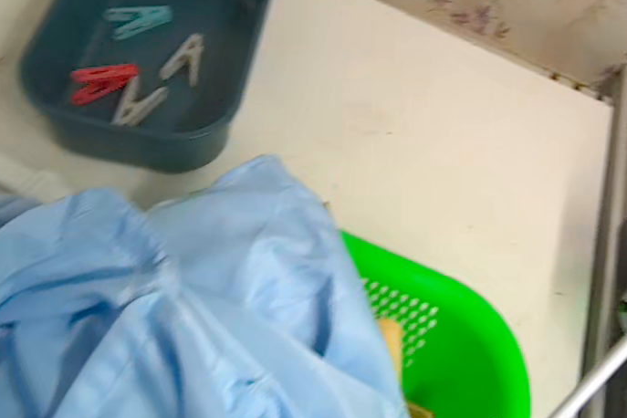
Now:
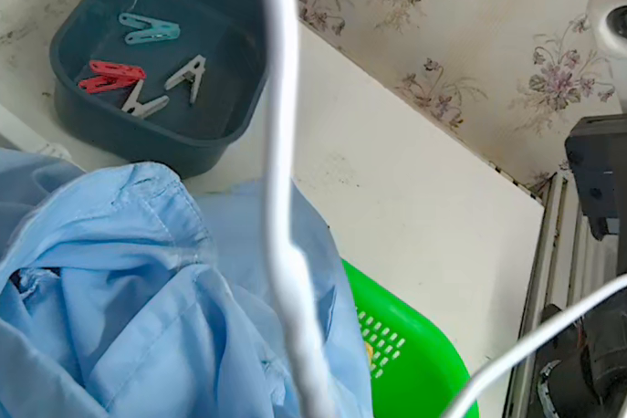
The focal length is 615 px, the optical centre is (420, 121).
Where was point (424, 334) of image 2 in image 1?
[458, 298]
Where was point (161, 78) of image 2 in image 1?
[155, 70]
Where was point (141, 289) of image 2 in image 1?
[97, 331]
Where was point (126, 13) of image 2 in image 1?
[110, 8]
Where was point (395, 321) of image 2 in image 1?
[423, 290]
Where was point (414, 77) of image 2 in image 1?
out of view
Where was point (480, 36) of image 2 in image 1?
out of view
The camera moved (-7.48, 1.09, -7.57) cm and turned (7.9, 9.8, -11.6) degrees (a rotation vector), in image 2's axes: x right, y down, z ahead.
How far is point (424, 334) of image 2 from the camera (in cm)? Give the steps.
In image 1: (458, 298)
Lens distortion: small, but non-square pixels can throw off triangulation
Depth by eye ≈ 46.0 cm
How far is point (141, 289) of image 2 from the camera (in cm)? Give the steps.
In image 1: (97, 331)
Lens distortion: small, but non-square pixels can throw off triangulation
Depth by eye ≈ 32.9 cm
